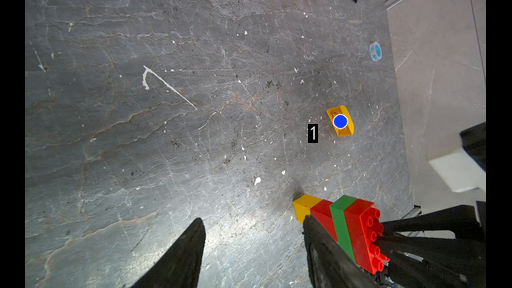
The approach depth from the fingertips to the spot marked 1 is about 26 cm.
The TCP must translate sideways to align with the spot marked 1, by 18 cm right.
